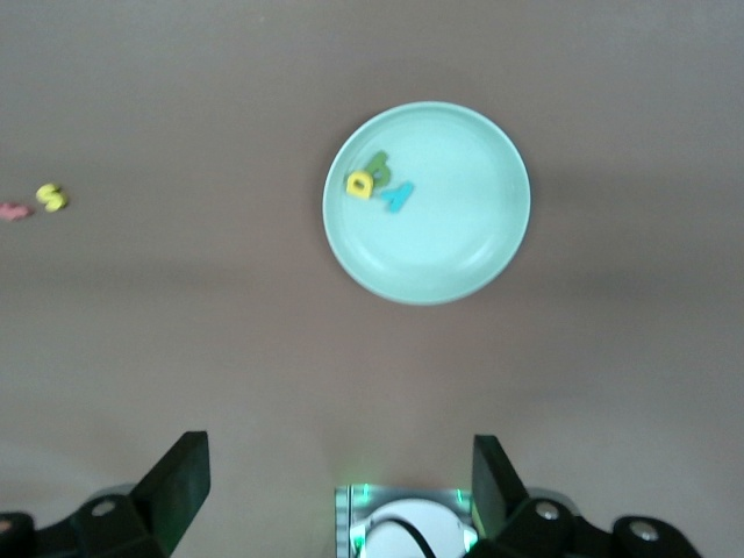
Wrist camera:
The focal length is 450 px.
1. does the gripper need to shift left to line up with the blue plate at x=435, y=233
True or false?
false
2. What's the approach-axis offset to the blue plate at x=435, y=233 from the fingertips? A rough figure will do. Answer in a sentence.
The approach-axis offset between the TCP and the blue plate at x=435, y=233 is 31 cm.
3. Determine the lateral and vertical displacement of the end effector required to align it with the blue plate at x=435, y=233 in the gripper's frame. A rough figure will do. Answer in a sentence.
The sideways and vertical offset from the gripper's axis to the blue plate at x=435, y=233 is 8 cm to the right and 7 cm up.
